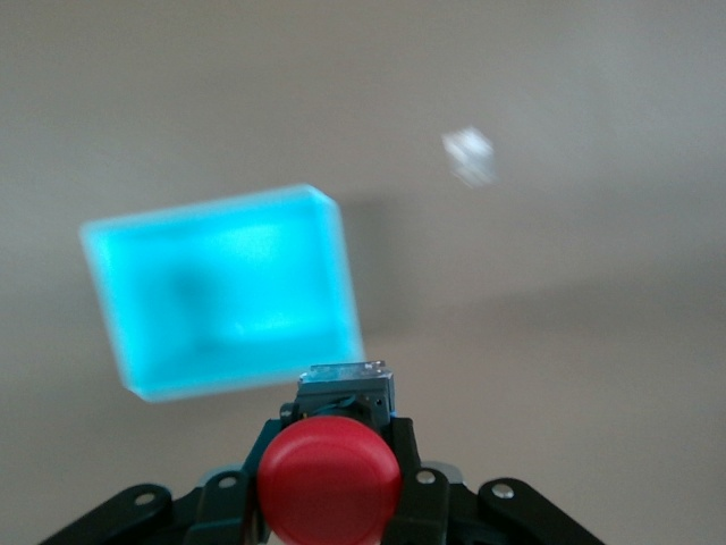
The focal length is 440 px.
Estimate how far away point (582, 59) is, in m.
0.302
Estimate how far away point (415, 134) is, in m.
0.311
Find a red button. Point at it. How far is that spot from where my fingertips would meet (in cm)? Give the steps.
Where the fingertips would meet: pixel (338, 443), depth ≈ 16.4 cm
Red button: pixel (329, 477), depth ≈ 11.2 cm
Forward = object depth − fingertip depth = 11.2 − 16.4 = -5.2 cm
Right of the fingertips ≈ 0.1 cm
Down from the fingertips ≈ -1.1 cm
Distance = √(forward² + right² + down²) = √((-5.2)² + 0.1² + (-1.1)²) = 5.3 cm
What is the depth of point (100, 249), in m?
0.263
